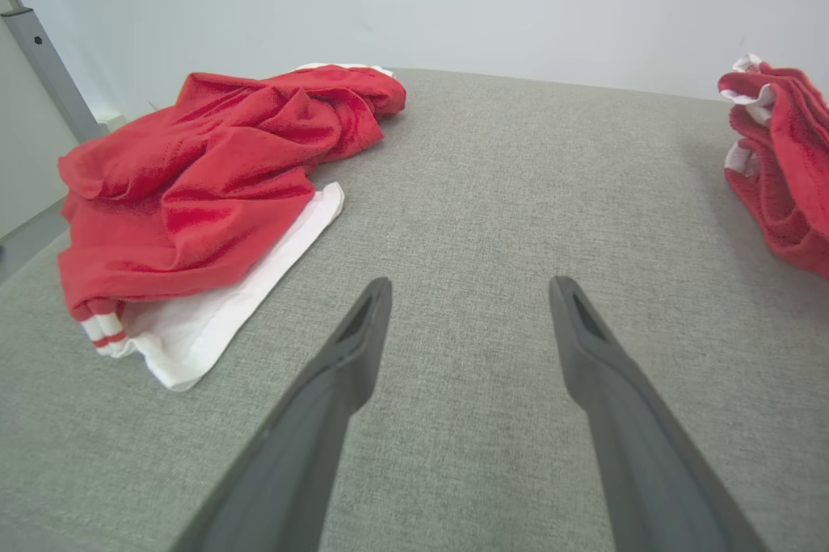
The red garment @ 191,194 — real length? Reply in plain English.
=> It measures roughly 22.5cm.
The red garment @ 191,194 — depth? Reply in plain English.
=> Estimated at 19.9cm.
